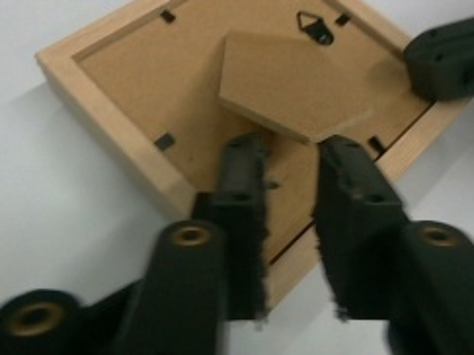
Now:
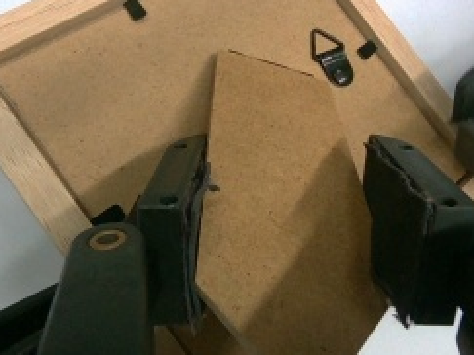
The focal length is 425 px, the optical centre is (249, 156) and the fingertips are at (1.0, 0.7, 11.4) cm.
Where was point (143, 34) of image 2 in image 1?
[175, 30]
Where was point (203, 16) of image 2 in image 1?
[215, 14]
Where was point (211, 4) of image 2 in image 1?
[220, 7]
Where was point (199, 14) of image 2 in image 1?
[212, 14]
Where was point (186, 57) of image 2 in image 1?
[206, 41]
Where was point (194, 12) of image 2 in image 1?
[208, 13]
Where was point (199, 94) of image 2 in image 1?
[217, 62]
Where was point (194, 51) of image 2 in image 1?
[211, 37]
